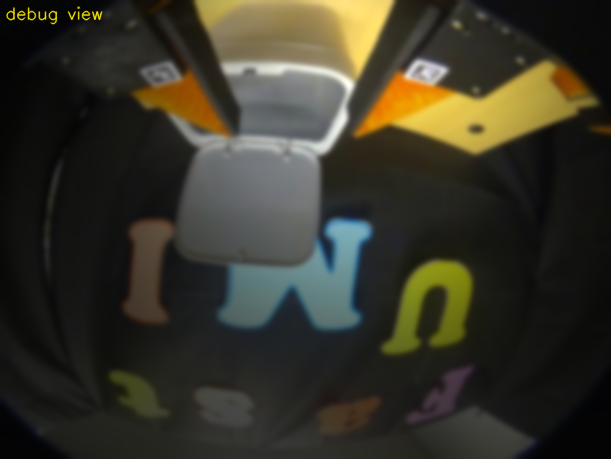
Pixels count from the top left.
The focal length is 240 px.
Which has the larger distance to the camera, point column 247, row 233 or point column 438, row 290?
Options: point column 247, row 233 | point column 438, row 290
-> point column 438, row 290
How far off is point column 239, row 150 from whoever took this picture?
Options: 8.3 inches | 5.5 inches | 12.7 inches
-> 12.7 inches
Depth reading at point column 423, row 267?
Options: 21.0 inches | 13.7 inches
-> 21.0 inches
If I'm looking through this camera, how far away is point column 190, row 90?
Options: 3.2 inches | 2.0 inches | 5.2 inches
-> 3.2 inches
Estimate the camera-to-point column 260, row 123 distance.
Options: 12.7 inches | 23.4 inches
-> 12.7 inches
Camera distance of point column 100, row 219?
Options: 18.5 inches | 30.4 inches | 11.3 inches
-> 18.5 inches
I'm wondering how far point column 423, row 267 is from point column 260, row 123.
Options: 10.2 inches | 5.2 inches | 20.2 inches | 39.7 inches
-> 20.2 inches
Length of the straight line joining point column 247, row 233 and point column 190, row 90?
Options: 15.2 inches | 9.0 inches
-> 9.0 inches
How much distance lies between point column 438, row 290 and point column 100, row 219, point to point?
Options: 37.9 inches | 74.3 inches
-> 37.9 inches
